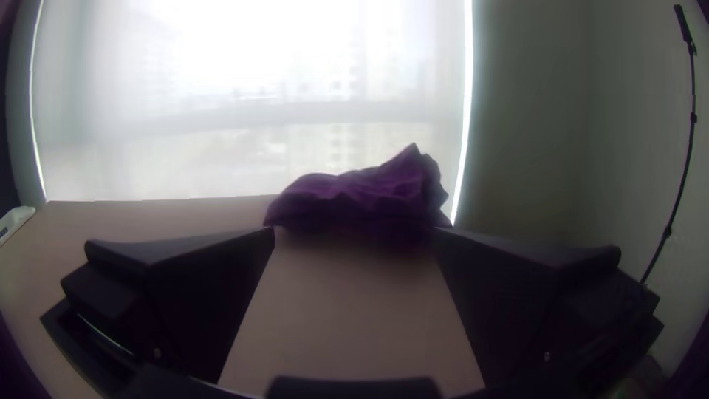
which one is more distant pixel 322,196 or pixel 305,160 pixel 305,160
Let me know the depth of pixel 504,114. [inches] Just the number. 25.8
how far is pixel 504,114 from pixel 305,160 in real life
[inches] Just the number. 24.8
